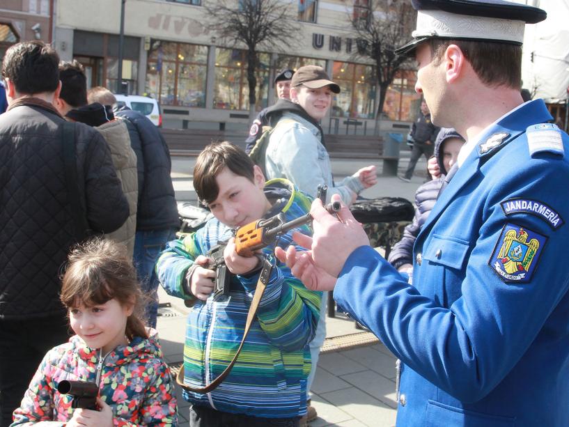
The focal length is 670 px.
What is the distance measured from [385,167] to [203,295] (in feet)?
55.4

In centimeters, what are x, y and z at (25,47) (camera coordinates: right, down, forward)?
(-125, -80, 328)

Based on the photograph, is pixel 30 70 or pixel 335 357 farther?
pixel 335 357

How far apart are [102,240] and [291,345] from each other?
44.0 inches

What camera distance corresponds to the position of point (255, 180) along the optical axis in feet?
8.74

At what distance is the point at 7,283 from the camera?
3.06 metres

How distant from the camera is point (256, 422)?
8.36ft

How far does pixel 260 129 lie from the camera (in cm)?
514

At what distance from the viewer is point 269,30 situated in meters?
32.0

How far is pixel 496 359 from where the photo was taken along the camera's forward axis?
4.43 feet

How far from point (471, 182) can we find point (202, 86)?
34.2 metres

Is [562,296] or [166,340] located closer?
[562,296]

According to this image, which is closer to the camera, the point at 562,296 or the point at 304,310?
the point at 562,296

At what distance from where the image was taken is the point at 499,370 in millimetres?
1368

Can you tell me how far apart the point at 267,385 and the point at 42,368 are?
32.6 inches

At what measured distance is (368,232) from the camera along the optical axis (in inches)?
247

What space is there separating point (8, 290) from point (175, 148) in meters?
15.6

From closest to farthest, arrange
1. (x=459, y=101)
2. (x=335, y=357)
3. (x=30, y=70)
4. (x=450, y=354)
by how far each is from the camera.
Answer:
(x=450, y=354) < (x=459, y=101) < (x=30, y=70) < (x=335, y=357)

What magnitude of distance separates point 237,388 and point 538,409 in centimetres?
127

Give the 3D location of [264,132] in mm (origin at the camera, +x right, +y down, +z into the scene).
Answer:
(-139, -559, 4623)

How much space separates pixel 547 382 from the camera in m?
1.52

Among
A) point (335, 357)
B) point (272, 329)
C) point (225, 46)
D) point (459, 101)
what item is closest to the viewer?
point (459, 101)

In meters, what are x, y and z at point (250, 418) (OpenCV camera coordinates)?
(-0.13, 0.79, 2.56)
